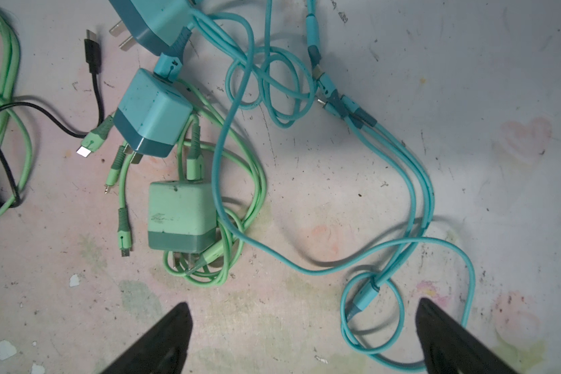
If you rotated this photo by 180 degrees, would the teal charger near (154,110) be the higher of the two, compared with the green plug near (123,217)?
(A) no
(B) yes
(A) no
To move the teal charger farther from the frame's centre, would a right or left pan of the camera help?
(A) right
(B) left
(A) right
